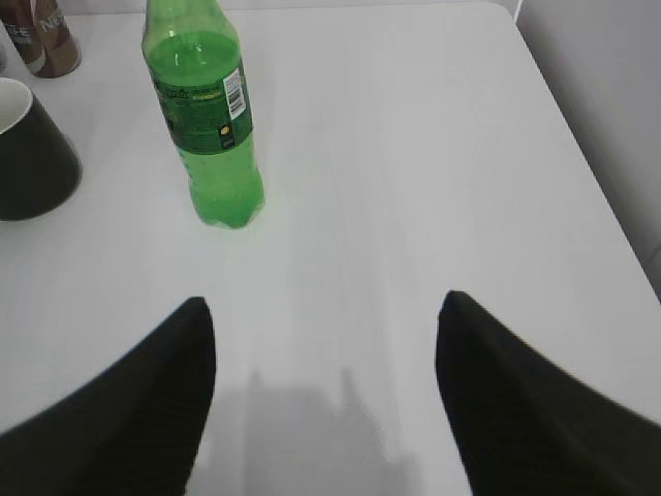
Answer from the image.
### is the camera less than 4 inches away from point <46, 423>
Yes.

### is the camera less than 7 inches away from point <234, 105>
No.

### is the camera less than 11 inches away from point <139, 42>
No.

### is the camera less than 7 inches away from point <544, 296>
No.

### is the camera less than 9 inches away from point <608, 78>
No.

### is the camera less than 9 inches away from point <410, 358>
No.

